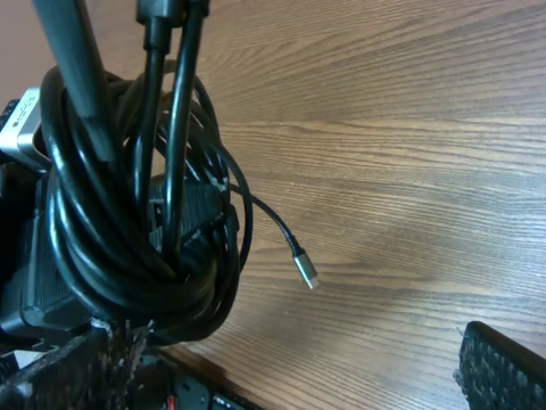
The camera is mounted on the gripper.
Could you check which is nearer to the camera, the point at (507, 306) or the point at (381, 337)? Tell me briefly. The point at (507, 306) is closest.
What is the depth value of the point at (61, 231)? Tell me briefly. It's 111mm away.
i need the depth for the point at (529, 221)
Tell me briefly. It's roughly 311mm from the lens.
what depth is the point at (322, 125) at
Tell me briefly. Depth: 468mm.
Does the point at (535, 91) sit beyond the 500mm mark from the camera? Nope
